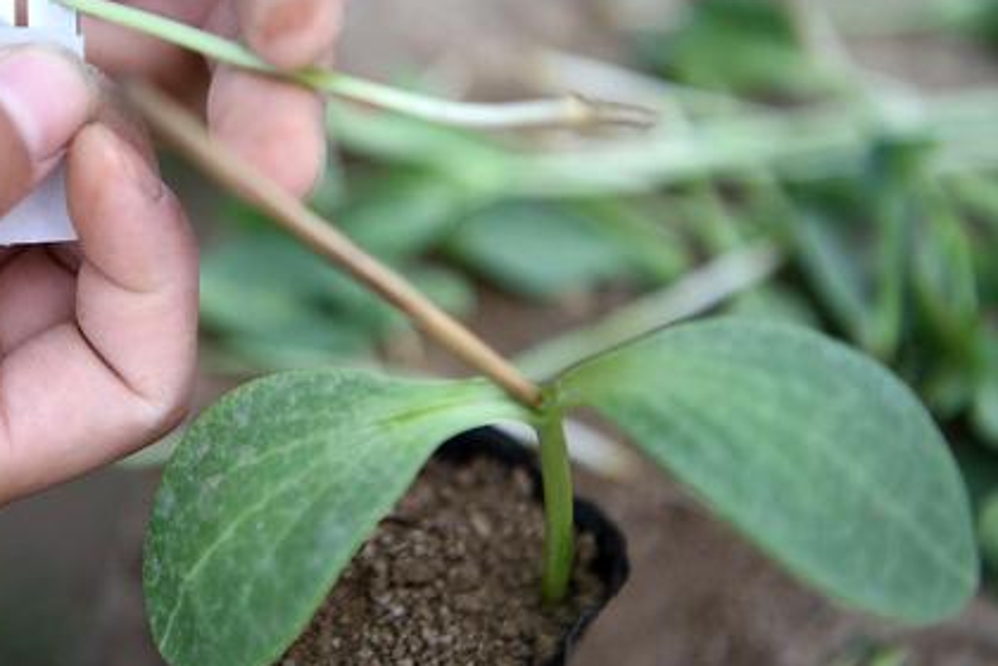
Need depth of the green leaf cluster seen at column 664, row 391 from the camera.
approx. 363 millimeters
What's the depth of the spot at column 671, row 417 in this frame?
approx. 359 millimeters
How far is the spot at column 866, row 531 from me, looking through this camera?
approx. 349 millimeters
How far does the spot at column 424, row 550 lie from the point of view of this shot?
approx. 397 millimeters
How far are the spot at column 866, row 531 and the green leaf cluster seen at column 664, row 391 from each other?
approx. 37 millimeters
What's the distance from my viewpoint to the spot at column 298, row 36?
approx. 379 millimeters
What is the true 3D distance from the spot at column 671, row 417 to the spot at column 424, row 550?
approx. 58 millimeters
